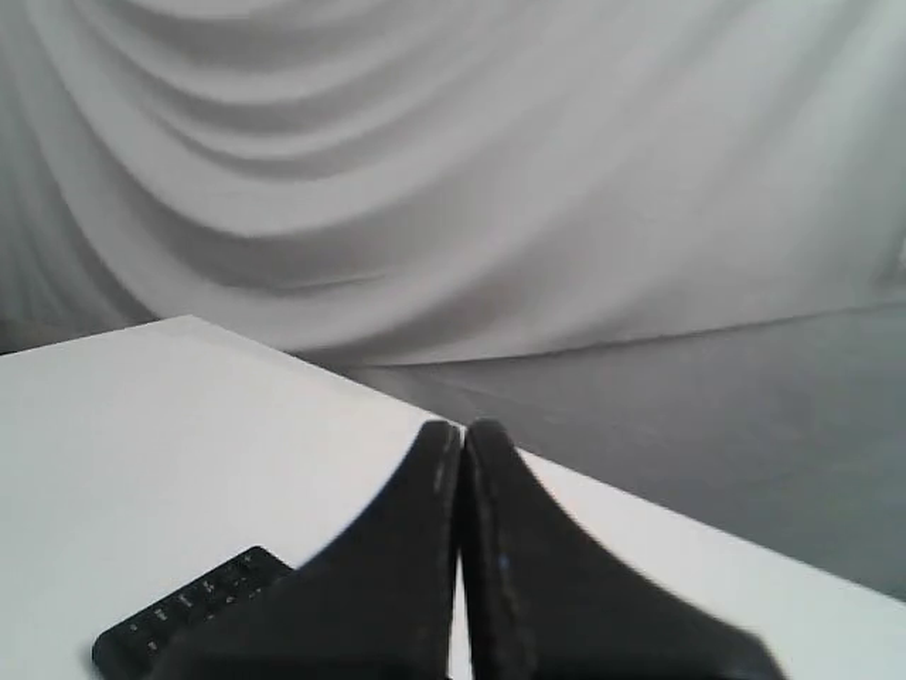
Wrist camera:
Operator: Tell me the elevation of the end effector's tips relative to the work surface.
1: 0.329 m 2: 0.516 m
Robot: 1
